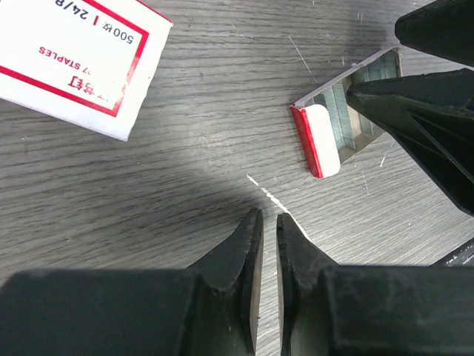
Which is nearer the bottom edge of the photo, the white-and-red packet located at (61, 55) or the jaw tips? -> The jaw tips are closer to the bottom edge than the white-and-red packet located at (61, 55).
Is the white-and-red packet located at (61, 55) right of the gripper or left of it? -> Left, judging by the image.
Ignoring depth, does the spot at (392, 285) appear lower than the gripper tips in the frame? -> Yes.
